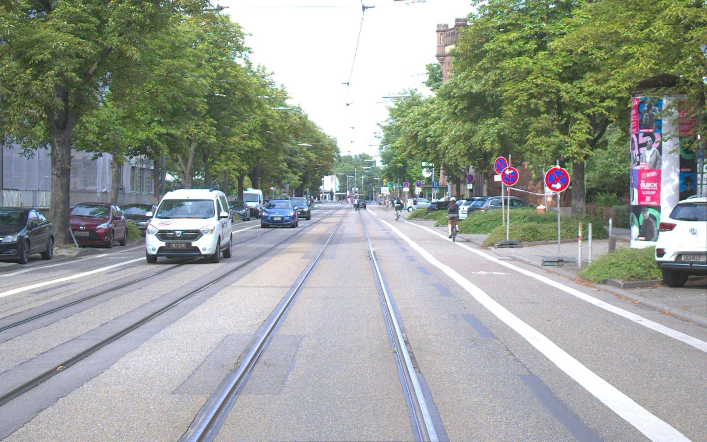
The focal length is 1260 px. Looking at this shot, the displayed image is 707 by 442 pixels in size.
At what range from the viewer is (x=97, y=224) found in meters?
41.2

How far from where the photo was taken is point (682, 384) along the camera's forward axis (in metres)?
10.7

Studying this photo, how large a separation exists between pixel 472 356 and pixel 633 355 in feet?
5.55

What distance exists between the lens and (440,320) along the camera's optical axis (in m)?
16.0

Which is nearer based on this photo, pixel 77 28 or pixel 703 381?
pixel 703 381

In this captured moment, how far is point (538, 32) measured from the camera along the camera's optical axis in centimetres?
4274

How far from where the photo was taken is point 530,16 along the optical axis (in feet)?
142

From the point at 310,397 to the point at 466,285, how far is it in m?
13.0

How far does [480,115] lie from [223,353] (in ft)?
202

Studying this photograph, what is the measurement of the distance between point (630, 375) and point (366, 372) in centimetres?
236

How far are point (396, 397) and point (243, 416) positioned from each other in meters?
1.35

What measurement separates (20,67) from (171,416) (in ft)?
84.7

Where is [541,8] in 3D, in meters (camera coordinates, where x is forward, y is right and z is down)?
(44.62, 6.73, -7.31)

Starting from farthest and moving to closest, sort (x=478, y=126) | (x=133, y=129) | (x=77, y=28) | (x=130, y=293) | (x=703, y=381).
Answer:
1. (x=478, y=126)
2. (x=133, y=129)
3. (x=77, y=28)
4. (x=130, y=293)
5. (x=703, y=381)

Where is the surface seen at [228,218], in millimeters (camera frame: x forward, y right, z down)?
(30531, -2973, 60)

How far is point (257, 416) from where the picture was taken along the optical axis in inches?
344

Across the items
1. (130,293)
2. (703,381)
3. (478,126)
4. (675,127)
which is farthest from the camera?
(478,126)

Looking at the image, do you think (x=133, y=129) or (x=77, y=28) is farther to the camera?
(x=133, y=129)

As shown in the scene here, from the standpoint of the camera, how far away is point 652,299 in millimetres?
19770

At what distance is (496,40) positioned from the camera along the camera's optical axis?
44.5 metres

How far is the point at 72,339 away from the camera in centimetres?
1338

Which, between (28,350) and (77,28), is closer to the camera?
(28,350)

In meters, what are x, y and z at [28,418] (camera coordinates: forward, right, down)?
(8.62, -2.20, 1.37)
